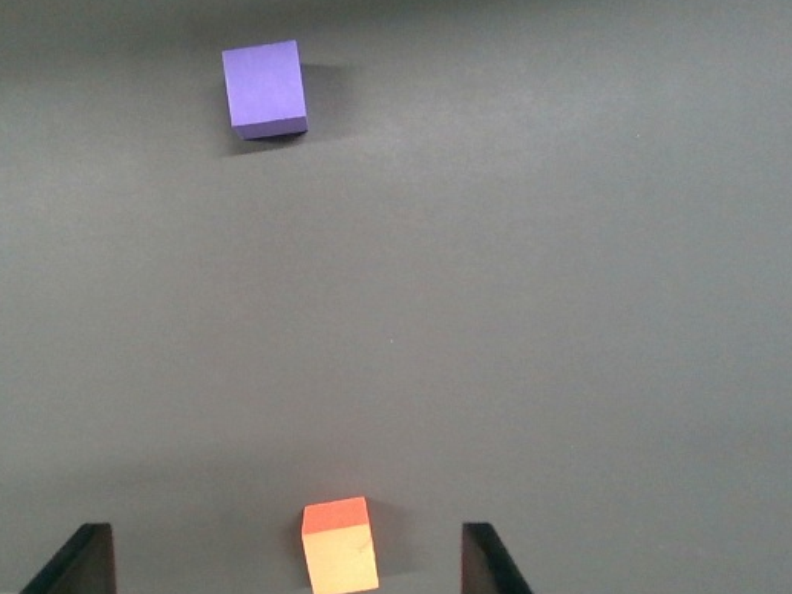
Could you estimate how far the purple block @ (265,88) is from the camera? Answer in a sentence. The distance between the lens and the purple block @ (265,88) is 48.1 centimeters.
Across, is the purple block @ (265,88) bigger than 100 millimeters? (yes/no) No
